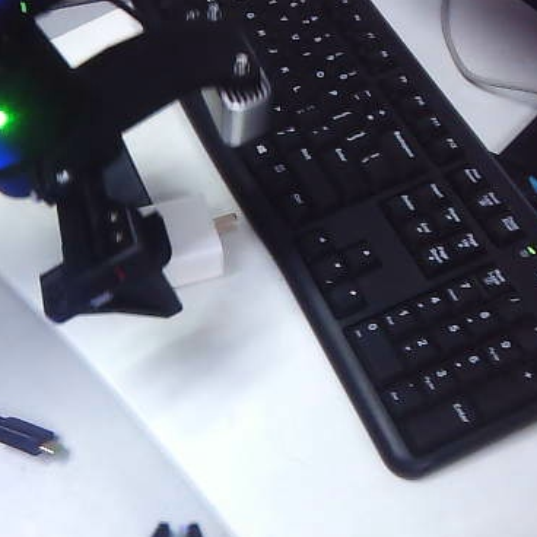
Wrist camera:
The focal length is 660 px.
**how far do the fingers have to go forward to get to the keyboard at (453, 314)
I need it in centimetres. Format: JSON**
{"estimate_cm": 23.9}

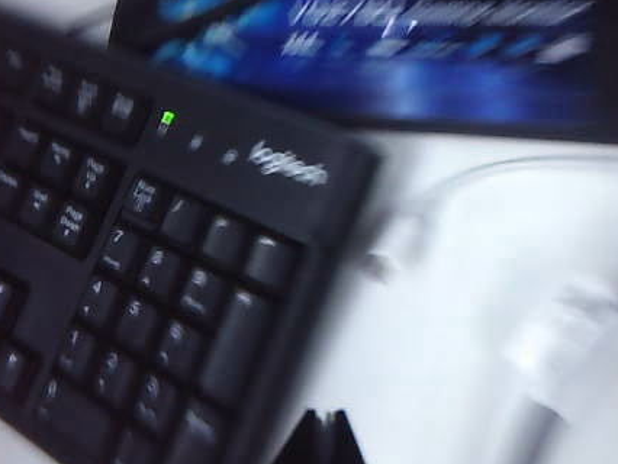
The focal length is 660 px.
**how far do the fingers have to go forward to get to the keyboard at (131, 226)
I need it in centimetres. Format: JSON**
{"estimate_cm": 12.6}

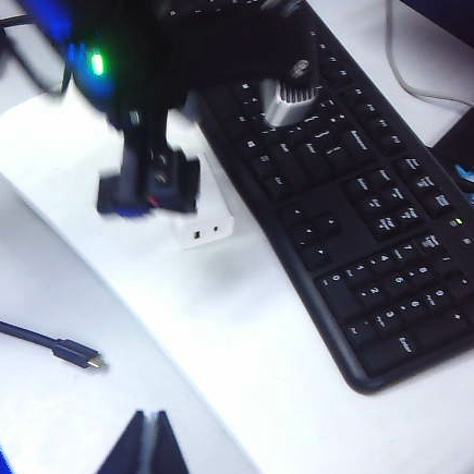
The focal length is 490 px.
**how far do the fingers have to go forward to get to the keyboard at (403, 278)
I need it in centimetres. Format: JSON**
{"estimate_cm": 22.4}

